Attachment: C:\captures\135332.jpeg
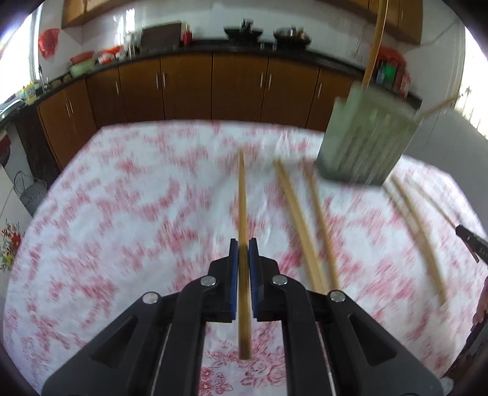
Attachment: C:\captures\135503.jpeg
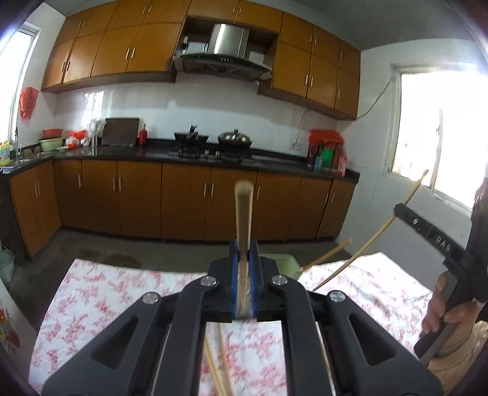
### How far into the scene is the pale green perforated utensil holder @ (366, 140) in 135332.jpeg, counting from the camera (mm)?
190 millimetres, roughly.

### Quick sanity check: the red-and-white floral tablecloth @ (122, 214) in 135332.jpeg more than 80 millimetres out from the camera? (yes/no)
yes

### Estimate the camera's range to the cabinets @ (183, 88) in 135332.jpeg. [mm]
It's about 1112 millimetres away.

